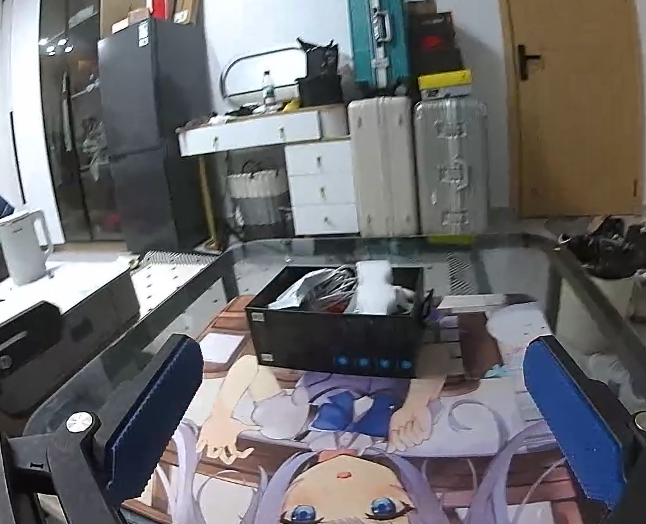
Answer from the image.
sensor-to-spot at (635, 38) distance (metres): 1.51
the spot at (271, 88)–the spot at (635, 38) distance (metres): 2.22
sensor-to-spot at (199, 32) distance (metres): 2.18
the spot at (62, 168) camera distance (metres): 2.43
